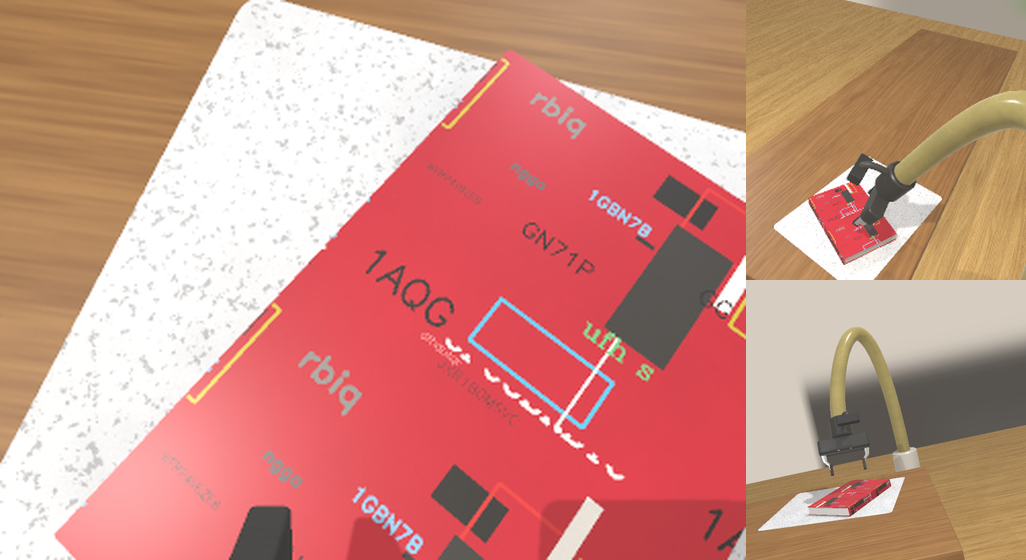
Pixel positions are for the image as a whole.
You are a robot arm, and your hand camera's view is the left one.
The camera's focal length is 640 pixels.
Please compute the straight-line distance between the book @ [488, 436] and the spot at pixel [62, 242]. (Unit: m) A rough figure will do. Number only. 0.15
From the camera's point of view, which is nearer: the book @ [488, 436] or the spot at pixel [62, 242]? book @ [488, 436]
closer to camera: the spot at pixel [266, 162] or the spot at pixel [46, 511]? spot at pixel [46, 511]
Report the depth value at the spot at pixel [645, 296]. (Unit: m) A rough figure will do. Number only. 0.18
